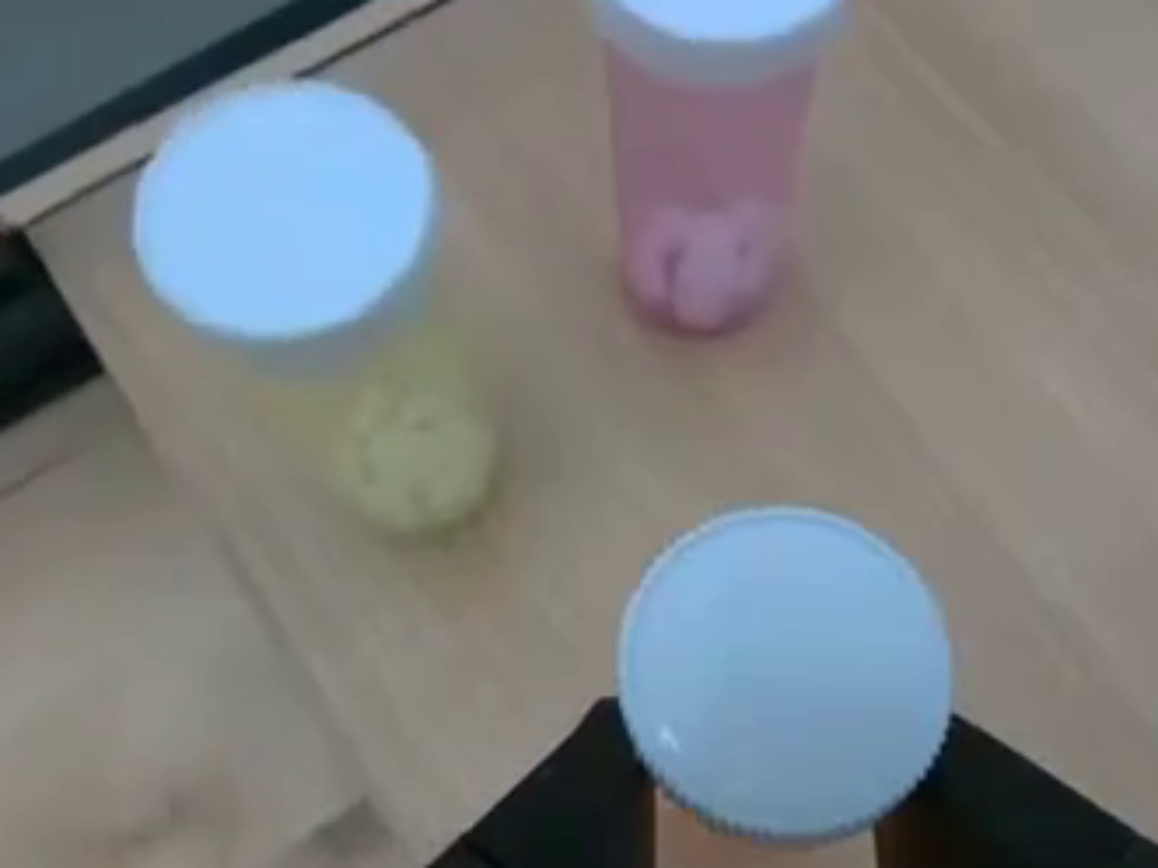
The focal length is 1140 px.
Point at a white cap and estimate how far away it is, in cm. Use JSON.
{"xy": [785, 649], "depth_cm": 8.6}
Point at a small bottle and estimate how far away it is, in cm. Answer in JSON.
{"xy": [285, 197], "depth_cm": 9.8}
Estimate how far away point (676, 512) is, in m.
0.156
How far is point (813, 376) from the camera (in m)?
0.162
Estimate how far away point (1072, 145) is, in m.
0.174
